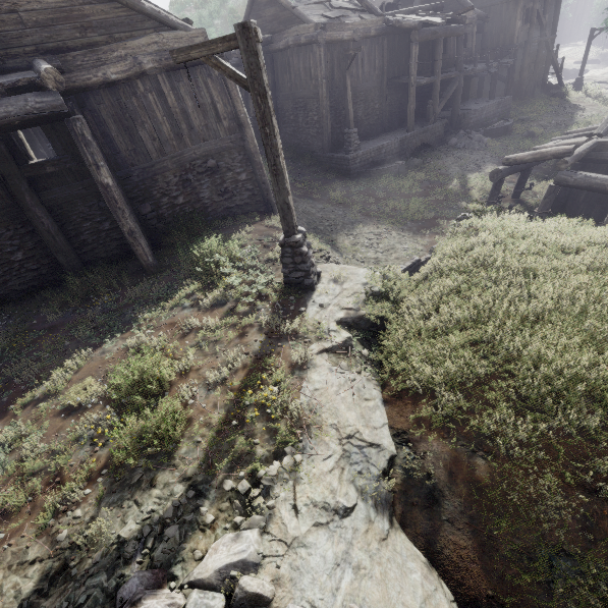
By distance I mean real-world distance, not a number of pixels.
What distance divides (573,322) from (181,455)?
19.5 ft

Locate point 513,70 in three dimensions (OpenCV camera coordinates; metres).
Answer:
(15.82, -17.50, 24.76)

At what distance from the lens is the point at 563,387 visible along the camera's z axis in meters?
4.10

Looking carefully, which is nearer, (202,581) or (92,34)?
(202,581)

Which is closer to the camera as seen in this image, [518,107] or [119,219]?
[119,219]

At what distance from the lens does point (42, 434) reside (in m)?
5.40

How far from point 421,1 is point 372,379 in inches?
1269

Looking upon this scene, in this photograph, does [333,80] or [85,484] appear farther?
[333,80]

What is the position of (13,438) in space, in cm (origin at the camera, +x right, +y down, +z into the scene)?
(-472, 220, 533)

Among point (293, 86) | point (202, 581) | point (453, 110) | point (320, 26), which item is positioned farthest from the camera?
point (453, 110)

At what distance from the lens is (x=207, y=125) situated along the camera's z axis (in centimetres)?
1102

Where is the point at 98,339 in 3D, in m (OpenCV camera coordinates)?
(-4.53, 0.80, 7.24)

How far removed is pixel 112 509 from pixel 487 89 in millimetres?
39483

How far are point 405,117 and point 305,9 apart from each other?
30.0 feet

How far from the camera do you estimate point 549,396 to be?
12.8 feet

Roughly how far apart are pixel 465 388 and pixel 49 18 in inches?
492

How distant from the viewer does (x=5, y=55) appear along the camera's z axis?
828 centimetres

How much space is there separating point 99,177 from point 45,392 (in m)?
5.18

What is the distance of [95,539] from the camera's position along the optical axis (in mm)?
3772

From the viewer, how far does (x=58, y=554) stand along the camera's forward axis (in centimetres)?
382

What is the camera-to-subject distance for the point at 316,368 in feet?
18.7

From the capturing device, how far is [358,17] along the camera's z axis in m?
18.7

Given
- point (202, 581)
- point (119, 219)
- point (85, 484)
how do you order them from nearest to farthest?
point (202, 581) < point (85, 484) < point (119, 219)
